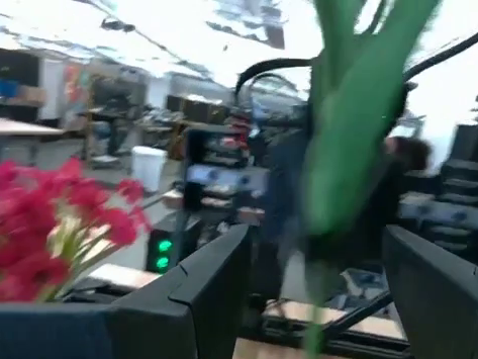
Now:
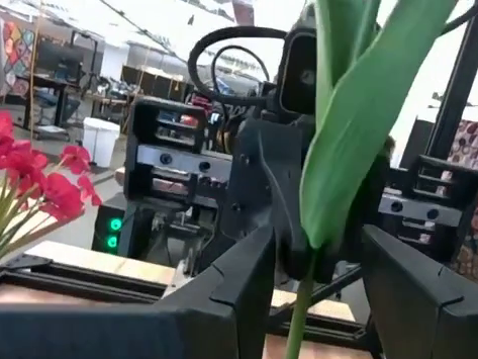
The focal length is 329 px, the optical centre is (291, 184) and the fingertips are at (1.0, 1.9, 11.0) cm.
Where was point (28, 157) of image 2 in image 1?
[93, 193]
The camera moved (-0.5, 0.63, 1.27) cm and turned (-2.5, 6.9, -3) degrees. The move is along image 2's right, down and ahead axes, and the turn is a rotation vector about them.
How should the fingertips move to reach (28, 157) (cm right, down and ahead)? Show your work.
Match in image 1: (93, 193)
Lens distortion: small
Corrected for the turn = (93, 193) rotated by (2.5, -6.9, 3) degrees = (35, 166)
Shift in y = 166 - 157 = 9 px, too small to triangulate
Depth ~ 23.9 cm
Right of the camera ~ -19.4 cm
Down from the camera ~ -2.0 cm
From the fingertips = (right, down, depth) - fingertips = (-19.4, -2.0, 23.9) - (1.0, 1.9, 11.0) = (-20.4, -3.9, 12.9) cm
Would closing now pinch that exact spot? no
